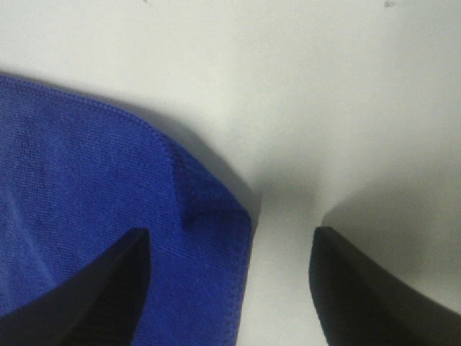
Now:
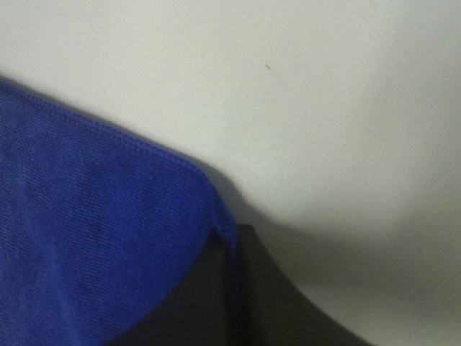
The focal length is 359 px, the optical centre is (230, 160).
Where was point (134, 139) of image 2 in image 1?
[58, 92]
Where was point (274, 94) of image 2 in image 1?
[154, 30]
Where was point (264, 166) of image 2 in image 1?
[160, 93]
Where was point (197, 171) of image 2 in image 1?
[109, 108]
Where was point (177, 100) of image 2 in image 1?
[85, 52]
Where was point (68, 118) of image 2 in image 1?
[7, 85]
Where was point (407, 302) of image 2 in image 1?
[281, 181]
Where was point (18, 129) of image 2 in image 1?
out of view
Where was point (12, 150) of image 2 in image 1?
out of view
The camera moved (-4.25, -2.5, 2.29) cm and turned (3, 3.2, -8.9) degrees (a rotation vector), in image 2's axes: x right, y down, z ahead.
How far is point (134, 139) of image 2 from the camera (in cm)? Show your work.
Same point in image 1: (58, 92)
Lens distortion: small
Corrected for the turn = (58, 92) rotated by (-3, -3.2, 8.9) degrees = (46, 82)
Shift in x = 46 - 134 = -88 px
Pixels from centre = 46 - 230 = -184 px
Depth = (focal length · move right - pixels from centre · move ahead) / shift = (359 · (-4.25) - (-184) · 2.29) / (-88) = (-1525.75 - (-421.36)) / (-88) = -1104.39 / (-88) = 12.5 cm
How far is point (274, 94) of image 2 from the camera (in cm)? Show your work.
Same point in image 1: (154, 30)
Lens distortion: small
Corrected for the turn = (154, 30) rotated by (-3, -3.2, 8.9) degrees = (154, 38)
Shift in x = 154 - 274 = -120 px
Pixels from centre = 154 - 230 = -76 px
Depth = (focal length · move right - pixels from centre · move ahead) / shift = (359 · (-4.25) - (-76) · 2.29) / (-120) = (-1525.75 - (-174.04)) / (-120) = -1351.71 / (-120) = 11.3 cm
